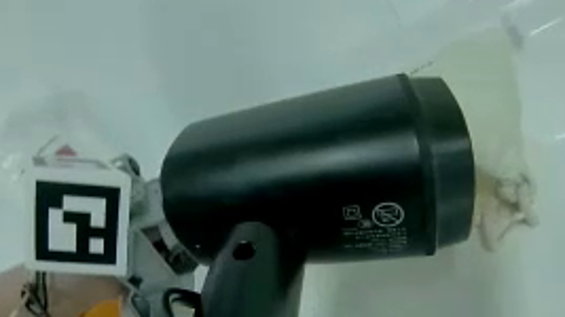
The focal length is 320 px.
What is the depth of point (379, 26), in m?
0.440
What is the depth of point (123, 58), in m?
0.736
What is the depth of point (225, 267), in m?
0.105
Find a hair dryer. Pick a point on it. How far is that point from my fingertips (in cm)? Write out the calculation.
Where the fingertips would meet: pixel (218, 315), depth ~ 10.7 cm
Hair dryer: pixel (320, 180), depth ~ 10.9 cm
Ahead = object depth - fingertip depth = 10.9 - 10.7 = 0.2 cm
Right of the fingertips ~ 3.6 cm
Down from the fingertips ~ -4.8 cm
Straight-line distance = sqrt(ahead**2 + right**2 + down**2) = sqrt(0.2**2 + 3.6**2 + (-4.8)**2) = 6.0 cm
